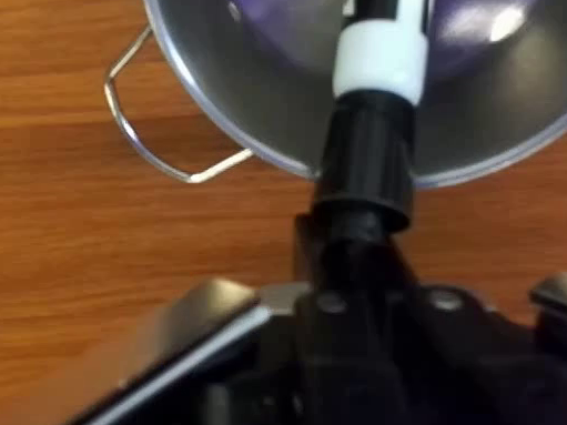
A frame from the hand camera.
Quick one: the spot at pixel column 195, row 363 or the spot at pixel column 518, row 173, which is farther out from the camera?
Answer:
The spot at pixel column 518, row 173
